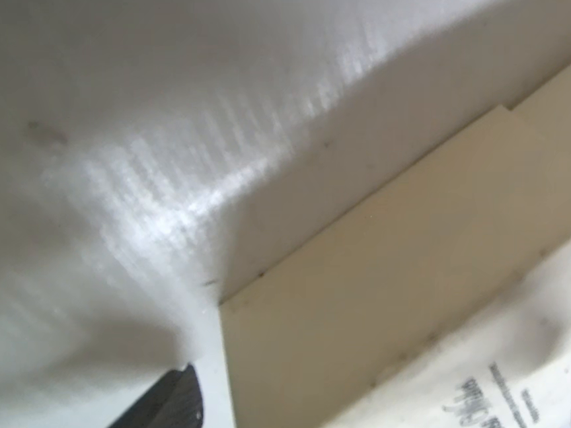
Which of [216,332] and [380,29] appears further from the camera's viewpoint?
[216,332]

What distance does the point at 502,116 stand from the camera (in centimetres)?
9.0

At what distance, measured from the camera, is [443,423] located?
9.1cm

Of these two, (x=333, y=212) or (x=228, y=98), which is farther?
(x=333, y=212)

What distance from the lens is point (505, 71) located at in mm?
90

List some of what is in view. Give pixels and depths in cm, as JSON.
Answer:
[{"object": "box sleeve", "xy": [370, 296], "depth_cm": 8.7}]

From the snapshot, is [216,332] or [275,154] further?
[216,332]

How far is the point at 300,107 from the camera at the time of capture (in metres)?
0.084

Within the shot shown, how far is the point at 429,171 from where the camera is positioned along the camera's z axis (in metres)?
0.094

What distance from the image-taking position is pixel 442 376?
81mm

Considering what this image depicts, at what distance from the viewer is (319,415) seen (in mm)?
81

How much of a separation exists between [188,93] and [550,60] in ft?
0.266

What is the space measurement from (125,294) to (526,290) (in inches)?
3.01

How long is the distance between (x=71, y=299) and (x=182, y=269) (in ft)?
0.063

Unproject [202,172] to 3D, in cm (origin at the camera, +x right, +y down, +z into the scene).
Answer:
(-1.4, -0.8, 8.7)

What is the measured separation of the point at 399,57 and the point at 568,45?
0.151 feet

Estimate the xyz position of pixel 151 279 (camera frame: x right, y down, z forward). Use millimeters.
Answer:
(-25, 11, 99)

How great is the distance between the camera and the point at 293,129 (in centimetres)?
8.6
